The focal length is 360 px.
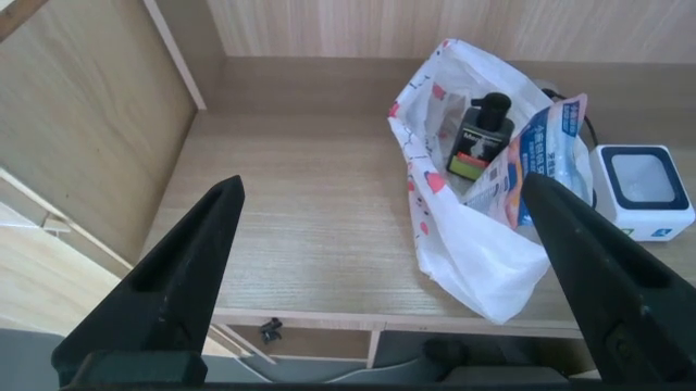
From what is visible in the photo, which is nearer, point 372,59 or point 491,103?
point 491,103

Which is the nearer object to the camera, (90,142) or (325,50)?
(90,142)

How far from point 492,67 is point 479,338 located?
818 millimetres

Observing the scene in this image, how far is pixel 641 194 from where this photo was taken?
0.420 meters

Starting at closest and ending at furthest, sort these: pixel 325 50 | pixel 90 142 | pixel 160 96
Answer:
1. pixel 90 142
2. pixel 160 96
3. pixel 325 50

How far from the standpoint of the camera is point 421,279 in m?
0.424

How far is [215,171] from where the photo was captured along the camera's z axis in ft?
1.686

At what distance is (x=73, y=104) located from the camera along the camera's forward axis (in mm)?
363

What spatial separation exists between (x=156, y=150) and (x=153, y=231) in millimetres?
116

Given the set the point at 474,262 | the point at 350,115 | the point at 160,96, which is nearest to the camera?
the point at 474,262

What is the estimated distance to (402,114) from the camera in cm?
46.6

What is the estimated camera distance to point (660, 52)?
2.018ft

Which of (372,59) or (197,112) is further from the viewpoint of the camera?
(372,59)

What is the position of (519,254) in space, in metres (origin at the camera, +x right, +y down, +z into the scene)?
(0.157, 0.046, 0.326)

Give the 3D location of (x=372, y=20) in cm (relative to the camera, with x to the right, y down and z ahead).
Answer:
(4.4, -29.9, 58.5)

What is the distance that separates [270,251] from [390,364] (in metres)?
0.715

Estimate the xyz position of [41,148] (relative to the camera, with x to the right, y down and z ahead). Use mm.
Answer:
(-279, -52, 333)

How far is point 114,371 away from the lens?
64 mm

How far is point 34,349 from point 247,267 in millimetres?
1154

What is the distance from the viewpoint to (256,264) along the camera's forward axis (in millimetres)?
437

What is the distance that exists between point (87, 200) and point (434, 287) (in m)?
0.396

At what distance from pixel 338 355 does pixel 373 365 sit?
0.147 metres

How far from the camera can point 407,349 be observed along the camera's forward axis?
40.45 inches
